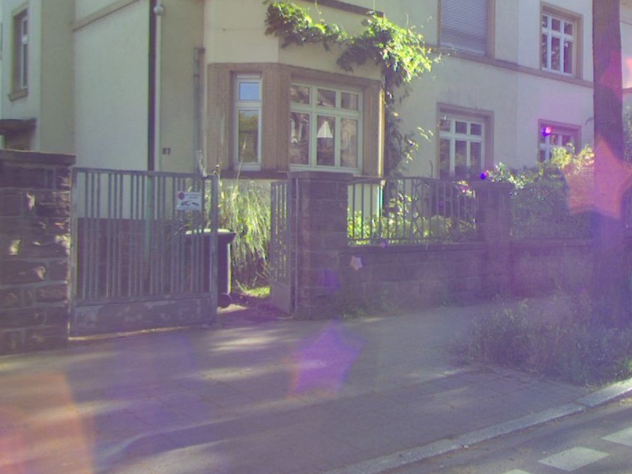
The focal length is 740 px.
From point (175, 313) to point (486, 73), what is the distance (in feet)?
41.2

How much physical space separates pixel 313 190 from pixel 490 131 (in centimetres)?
1069

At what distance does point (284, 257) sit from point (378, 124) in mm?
5670

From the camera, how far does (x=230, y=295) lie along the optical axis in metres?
11.1

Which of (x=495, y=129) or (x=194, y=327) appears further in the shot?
(x=495, y=129)

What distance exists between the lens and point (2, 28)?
18.8 meters

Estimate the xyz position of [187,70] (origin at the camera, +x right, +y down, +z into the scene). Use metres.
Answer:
(-2.28, -2.90, 13.74)

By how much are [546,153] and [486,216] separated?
10131mm

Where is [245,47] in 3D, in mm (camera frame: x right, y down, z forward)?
(-1224, -3268, 13519)

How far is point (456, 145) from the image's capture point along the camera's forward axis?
20.8m

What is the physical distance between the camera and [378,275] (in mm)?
9966

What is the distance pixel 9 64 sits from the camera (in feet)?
60.3

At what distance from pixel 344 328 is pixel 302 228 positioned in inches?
60.7

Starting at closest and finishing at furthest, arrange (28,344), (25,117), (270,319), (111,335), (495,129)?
(28,344)
(111,335)
(270,319)
(25,117)
(495,129)

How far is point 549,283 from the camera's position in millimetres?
12137

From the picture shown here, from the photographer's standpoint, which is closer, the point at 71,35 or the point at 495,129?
the point at 71,35

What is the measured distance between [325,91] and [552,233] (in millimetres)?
5906

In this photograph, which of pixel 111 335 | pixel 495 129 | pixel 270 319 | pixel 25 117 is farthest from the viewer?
pixel 495 129

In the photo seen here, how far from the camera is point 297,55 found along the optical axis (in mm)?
13620

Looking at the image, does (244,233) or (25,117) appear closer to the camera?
(244,233)

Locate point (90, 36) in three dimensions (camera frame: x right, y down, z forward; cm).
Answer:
(-465, -404, 1615)

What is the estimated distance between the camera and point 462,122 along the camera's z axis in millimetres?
19332

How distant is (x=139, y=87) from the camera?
14175 millimetres
